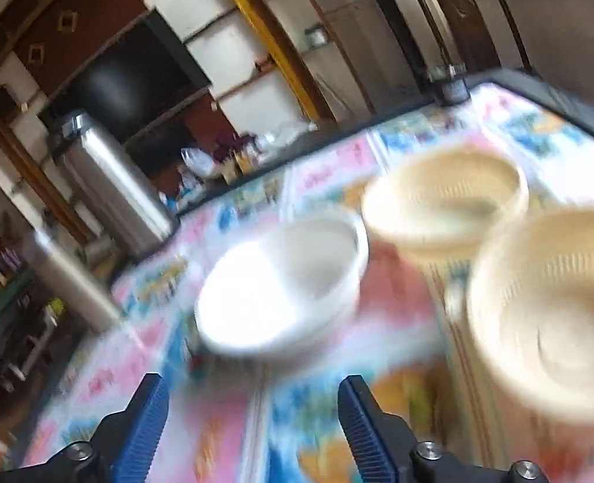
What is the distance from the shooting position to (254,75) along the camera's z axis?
216.6cm

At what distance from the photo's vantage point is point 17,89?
6.642ft

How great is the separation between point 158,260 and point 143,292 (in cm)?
8.6

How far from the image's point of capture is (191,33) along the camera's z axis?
1.984 metres

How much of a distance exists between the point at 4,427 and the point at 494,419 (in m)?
1.794

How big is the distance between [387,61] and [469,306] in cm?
222.5

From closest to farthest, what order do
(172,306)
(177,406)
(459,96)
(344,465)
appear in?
(344,465)
(177,406)
(172,306)
(459,96)

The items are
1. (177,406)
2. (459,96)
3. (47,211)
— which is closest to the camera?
(177,406)

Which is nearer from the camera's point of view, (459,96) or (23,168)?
(459,96)

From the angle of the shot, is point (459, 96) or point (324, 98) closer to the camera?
point (459, 96)

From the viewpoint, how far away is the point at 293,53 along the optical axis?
6.643 ft

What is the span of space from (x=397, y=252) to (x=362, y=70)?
6.842 feet

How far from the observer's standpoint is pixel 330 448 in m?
0.191

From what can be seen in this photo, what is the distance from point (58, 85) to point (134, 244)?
2.374 metres

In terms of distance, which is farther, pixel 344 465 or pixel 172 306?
pixel 172 306

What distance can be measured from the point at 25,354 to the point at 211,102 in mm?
1973

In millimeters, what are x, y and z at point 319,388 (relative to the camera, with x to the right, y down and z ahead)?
(17, 100, 233)

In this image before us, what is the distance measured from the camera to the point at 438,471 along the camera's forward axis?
0.208ft

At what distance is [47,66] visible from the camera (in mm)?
1965

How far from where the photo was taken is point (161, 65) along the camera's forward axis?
6.500 feet

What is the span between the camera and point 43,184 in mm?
2423

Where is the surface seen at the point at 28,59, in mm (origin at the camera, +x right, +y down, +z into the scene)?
(-1946, -1500, 1908)

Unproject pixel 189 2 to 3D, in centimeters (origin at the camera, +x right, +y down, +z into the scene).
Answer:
(-61.5, -157.3, 187.4)
